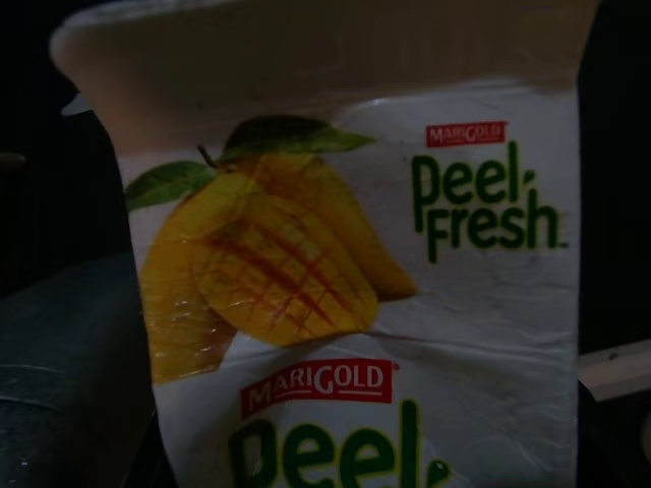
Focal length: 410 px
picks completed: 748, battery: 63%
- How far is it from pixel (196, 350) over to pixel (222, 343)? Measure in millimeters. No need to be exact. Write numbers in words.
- Four millimetres.
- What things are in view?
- There is a white Marigold Peel Fresh carton, a pale object at the right edge, and dark surroundings.
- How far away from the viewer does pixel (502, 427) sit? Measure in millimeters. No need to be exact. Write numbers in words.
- Sixty-two millimetres.
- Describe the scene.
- A white Marigold Peel Fresh carton fills most of a dimly lit view. Its front shows yellow mangoes with green leaves, along with red brand labels and green lettering. The surroundings are very dark, with a pale object partly visible at the right edge.
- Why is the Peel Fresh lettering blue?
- The Peel Fresh lettering is actually green, not blue.
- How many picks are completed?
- 748 picks are completed.
